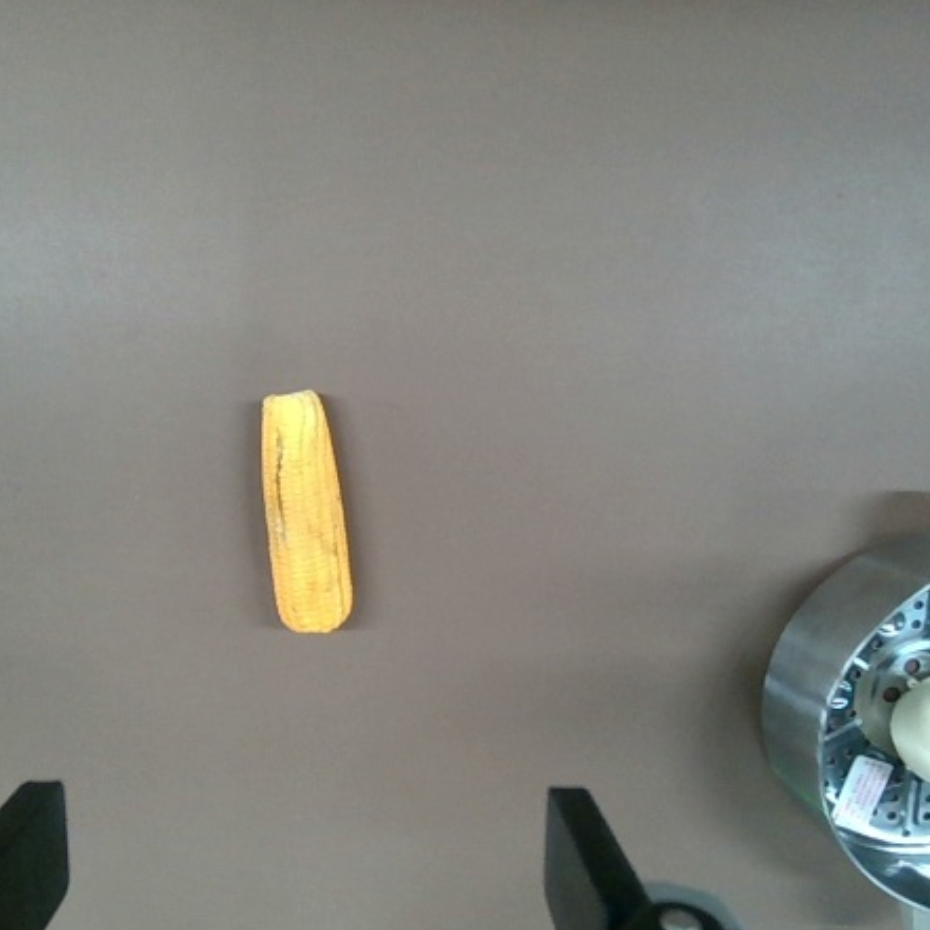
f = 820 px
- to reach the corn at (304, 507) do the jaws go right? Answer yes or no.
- no
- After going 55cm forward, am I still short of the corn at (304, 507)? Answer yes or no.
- no
